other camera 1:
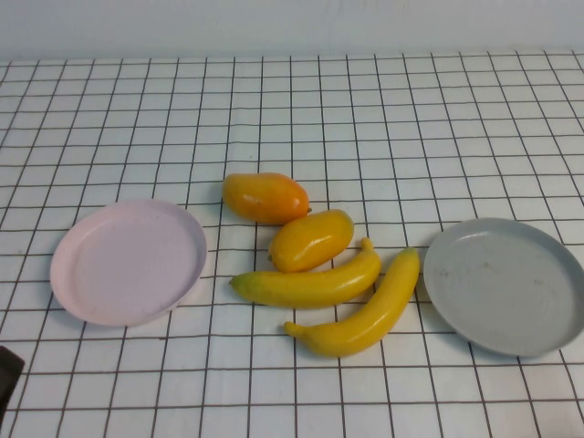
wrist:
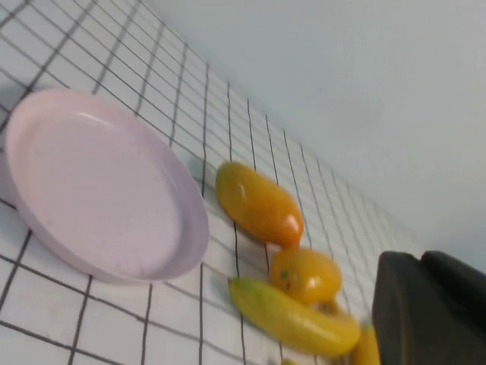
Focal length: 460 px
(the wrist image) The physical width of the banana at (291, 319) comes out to 3.7 cm.
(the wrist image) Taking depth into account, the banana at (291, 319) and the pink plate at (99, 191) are 19.3 cm apart.
